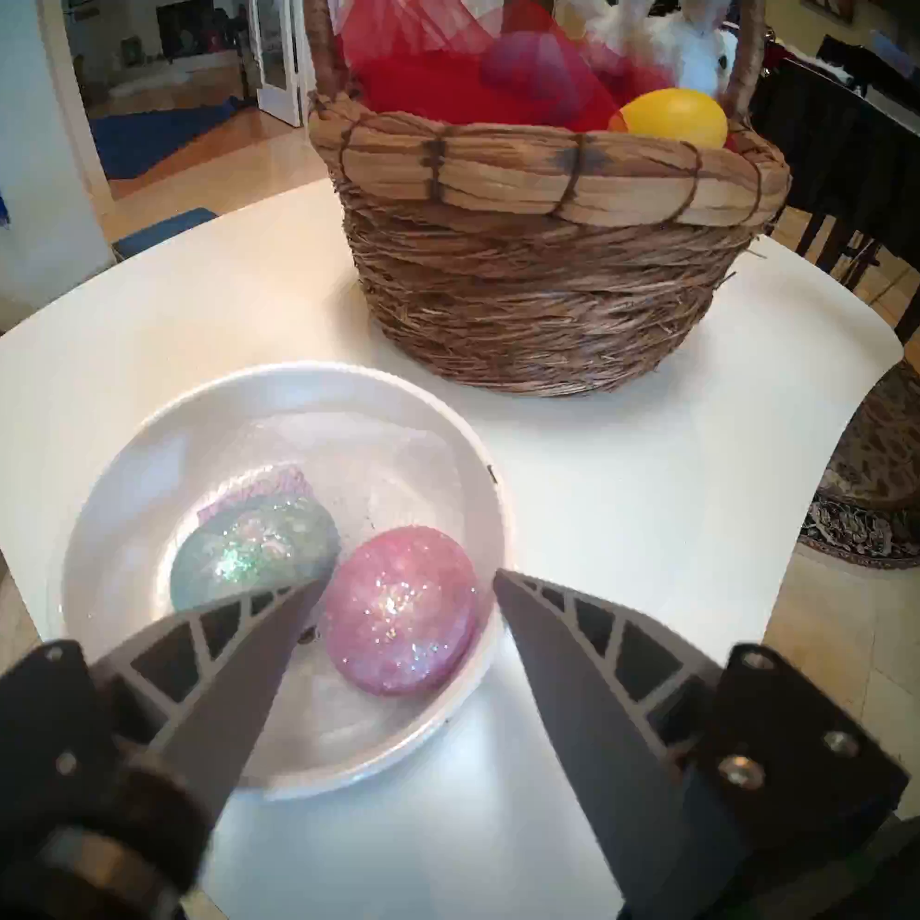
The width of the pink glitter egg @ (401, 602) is 4.2 centimetres.
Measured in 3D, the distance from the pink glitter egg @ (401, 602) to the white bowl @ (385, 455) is 7.4 centimetres.
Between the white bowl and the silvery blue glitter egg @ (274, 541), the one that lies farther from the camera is the white bowl.
